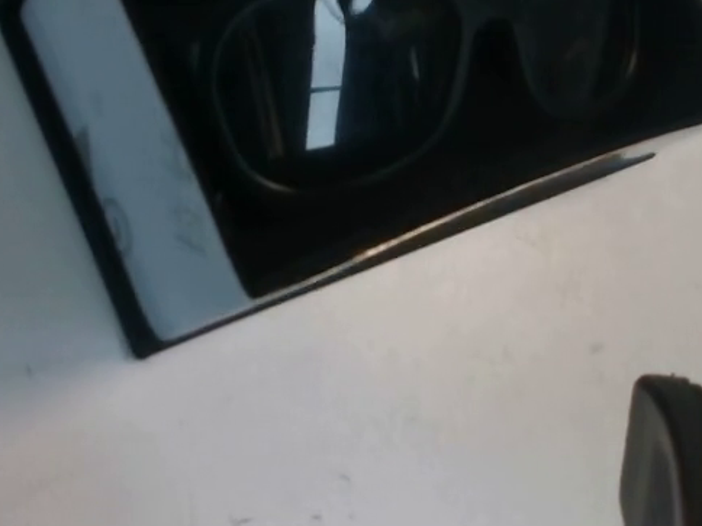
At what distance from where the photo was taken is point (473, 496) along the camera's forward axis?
220 mm

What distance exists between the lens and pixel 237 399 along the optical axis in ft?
0.636

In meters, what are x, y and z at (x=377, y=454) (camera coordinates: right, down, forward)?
(0.006, 0.046, 0.208)

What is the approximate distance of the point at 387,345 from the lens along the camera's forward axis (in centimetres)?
21.8

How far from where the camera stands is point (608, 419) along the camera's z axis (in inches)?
9.87

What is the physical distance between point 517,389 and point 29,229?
13.0 centimetres

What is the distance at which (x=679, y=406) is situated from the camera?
0.099m

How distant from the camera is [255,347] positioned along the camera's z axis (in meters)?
0.199

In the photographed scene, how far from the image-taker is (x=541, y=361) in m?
0.243

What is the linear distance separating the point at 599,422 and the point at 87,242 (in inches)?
5.88

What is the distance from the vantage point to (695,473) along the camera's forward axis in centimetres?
8.4

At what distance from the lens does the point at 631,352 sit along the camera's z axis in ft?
0.860

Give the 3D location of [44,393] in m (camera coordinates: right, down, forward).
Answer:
(-0.060, 0.025, 0.173)

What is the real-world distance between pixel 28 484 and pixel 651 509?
11.6 centimetres

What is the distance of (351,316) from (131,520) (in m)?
0.070

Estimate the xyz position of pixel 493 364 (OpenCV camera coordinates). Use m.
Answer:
(0.038, 0.027, 0.234)

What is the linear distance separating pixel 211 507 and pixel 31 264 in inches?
2.44
